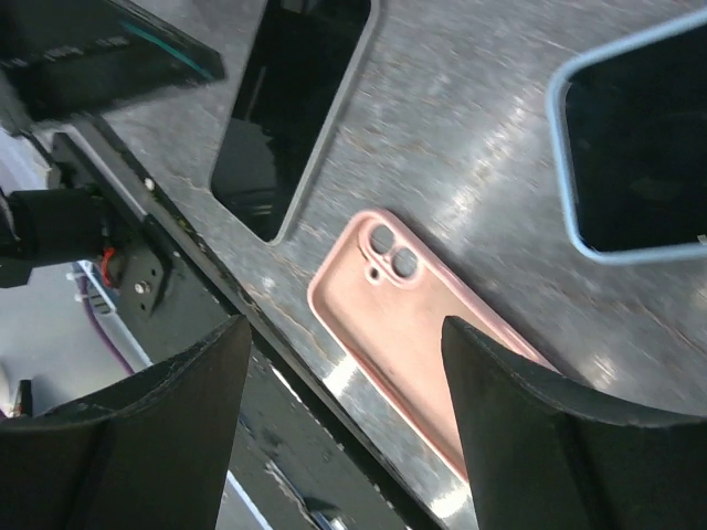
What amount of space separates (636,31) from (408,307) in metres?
0.144

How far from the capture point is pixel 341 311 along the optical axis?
9.72 inches

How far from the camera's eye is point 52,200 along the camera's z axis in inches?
13.33

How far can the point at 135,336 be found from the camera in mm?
393

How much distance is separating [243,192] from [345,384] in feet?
0.445

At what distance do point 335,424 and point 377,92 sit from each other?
198mm

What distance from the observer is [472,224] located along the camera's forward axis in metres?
0.197

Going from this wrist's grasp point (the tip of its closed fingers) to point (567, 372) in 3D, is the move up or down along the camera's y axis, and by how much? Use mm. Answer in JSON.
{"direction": "down", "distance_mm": 25}

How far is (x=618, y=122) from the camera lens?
0.487 ft

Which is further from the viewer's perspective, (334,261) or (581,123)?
(334,261)

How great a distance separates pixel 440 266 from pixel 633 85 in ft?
0.323

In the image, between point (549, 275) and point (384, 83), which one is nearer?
point (549, 275)

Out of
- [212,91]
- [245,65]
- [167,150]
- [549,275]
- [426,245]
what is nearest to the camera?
[549,275]

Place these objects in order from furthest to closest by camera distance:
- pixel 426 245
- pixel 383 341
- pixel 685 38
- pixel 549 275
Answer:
pixel 383 341 → pixel 426 245 → pixel 549 275 → pixel 685 38

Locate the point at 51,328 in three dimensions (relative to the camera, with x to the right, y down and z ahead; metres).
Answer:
(-0.364, 0.076, 0.520)

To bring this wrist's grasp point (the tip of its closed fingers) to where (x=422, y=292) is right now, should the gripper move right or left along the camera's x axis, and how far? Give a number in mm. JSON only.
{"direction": "right", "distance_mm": 37}

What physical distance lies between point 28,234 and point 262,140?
207mm

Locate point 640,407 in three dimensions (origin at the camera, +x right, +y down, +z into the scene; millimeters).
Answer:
(50, 25, 74)

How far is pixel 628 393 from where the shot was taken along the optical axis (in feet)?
0.567

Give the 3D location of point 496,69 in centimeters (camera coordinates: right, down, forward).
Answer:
(6.1, -8.2, 17.9)

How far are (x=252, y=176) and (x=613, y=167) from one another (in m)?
0.193

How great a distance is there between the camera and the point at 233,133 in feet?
0.899

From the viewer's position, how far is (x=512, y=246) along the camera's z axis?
0.189m

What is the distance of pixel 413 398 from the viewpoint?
0.230 m

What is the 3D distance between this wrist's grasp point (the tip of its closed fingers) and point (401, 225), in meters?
0.077

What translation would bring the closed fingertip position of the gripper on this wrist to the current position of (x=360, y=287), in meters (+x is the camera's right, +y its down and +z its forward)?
(0.007, -0.009, 0.087)

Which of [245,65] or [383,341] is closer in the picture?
[383,341]
